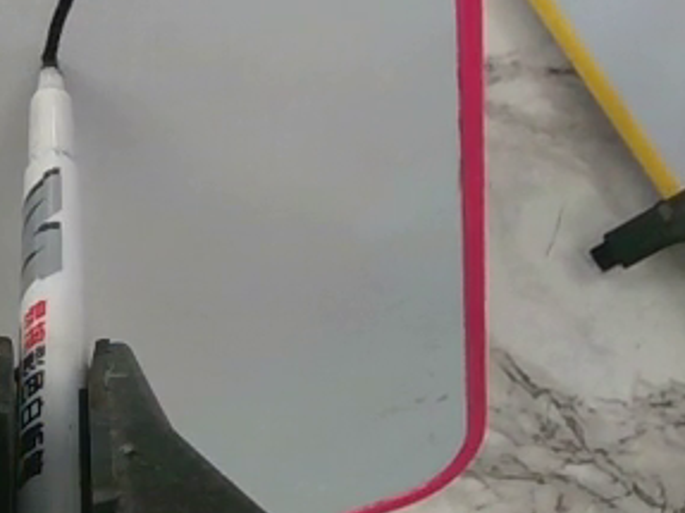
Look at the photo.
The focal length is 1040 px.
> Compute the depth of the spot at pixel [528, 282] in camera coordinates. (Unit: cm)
The depth is 37.8 centimetres.
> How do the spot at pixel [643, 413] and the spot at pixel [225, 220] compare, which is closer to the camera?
The spot at pixel [225, 220] is closer to the camera.
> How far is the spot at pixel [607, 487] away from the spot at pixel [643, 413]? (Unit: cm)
Roughly 2.8 centimetres in a straight line.
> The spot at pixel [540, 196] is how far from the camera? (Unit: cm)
About 38.7 centimetres from the camera.
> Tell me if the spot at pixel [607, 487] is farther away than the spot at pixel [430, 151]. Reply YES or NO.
YES
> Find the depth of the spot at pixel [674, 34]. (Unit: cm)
36.2 centimetres.
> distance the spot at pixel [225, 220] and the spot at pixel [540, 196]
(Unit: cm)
Somewhere around 18.2 centimetres.
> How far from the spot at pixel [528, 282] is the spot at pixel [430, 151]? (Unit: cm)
14.8 centimetres
